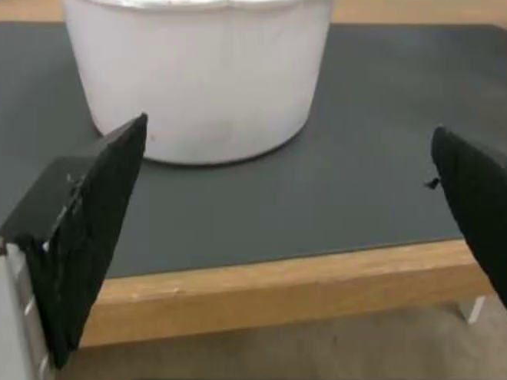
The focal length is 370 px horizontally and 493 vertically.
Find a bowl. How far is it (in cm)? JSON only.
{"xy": [194, 45], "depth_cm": 22.6}
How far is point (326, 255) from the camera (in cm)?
21.1
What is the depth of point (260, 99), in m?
0.26
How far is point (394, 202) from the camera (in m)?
0.25
